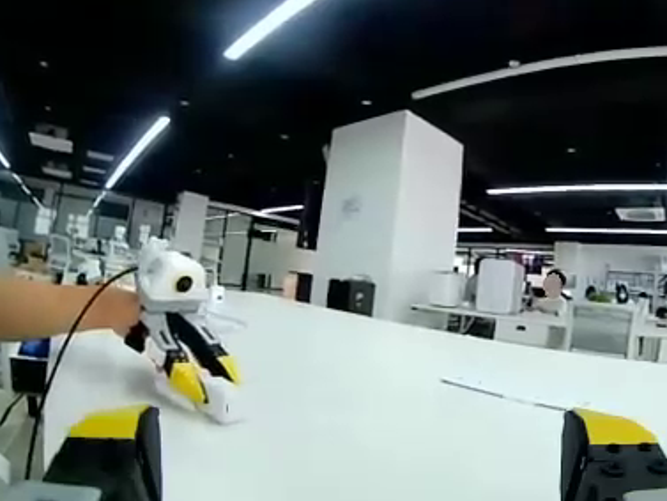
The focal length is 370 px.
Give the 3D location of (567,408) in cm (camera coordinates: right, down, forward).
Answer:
(32.9, 22.6, 42.3)

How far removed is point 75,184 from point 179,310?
703.2 centimetres

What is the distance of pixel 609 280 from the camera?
5.030 metres

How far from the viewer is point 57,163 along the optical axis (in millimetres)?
5287

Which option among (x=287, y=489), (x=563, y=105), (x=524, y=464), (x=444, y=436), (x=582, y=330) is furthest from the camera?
(x=563, y=105)

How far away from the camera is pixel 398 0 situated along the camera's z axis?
220.0 centimetres

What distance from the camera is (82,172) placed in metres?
5.853

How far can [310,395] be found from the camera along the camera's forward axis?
46.2 centimetres

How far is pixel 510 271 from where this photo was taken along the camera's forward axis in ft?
8.177

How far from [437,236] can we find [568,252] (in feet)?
10.355

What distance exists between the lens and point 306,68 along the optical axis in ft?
10.397

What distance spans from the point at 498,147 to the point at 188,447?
4623 millimetres

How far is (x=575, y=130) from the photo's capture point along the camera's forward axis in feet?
10.649

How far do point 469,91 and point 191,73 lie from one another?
2.773 meters

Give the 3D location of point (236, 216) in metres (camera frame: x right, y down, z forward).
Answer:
(-1.603, -0.552, 6.007)

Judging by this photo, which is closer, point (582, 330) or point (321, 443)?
point (321, 443)

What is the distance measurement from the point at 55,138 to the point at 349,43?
5167 mm

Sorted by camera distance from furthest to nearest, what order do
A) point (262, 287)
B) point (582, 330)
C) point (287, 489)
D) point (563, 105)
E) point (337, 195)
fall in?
point (262, 287), point (337, 195), point (563, 105), point (582, 330), point (287, 489)

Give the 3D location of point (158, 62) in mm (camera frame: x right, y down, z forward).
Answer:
(-1808, -1893, 3157)

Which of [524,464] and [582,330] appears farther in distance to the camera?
[582,330]

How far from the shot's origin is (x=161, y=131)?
4654mm

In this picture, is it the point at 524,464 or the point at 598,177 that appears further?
the point at 598,177

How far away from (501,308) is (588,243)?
170.96 inches
